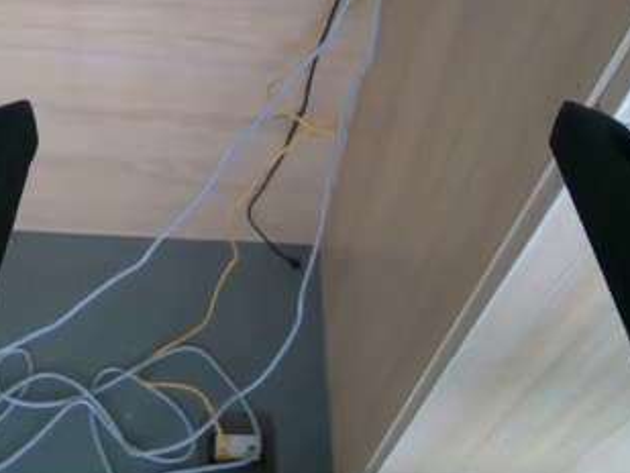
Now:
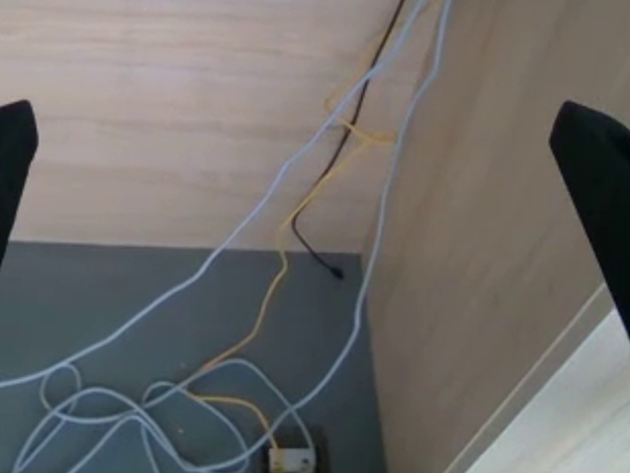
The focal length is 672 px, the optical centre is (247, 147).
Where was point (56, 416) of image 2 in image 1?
[5, 400]
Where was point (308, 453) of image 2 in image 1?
[255, 440]
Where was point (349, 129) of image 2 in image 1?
[296, 118]
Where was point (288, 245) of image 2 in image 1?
[242, 235]
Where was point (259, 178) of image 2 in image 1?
[212, 167]
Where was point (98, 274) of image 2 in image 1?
[55, 261]
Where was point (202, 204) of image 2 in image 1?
[158, 193]
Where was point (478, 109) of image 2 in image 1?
[406, 95]
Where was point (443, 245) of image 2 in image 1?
[378, 232]
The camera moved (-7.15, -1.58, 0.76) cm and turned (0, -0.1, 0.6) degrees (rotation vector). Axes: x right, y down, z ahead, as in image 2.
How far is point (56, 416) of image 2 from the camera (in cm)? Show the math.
Match in image 1: (5, 400)
Lens distortion: small
With the camera's turn undone = (5, 400) rotated by (0, 0.1, -0.6) degrees = (9, 402)
Disparity in x = 9 - 56 = -47 px
Pixels from centre = 9 - 247 = -238 px
Depth = (focal length * move right - pixels from centre * move ahead) / disparity = (672 * (-7.15) - (-238) * 0.76) / (-47) = (-4804.8 - (-180.88)) / (-47) = -4623.92 / (-47) = 98.4 cm
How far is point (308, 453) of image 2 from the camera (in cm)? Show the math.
Match in image 1: (255, 440)
Lens distortion: small
With the camera's turn undone = (255, 440) rotated by (0, 0.1, -0.6) degrees = (259, 440)
Disparity in x = 259 - 308 = -49 px
Pixels from centre = 259 - 247 = 12 px
Depth = (focal length * move right - pixels from centre * move ahead) / disparity = (672 * (-7.15) - 12 * 0.76) / (-49) = (-4804.8 - 9.12) / (-49) = -4813.92 / (-49) = 98.2 cm
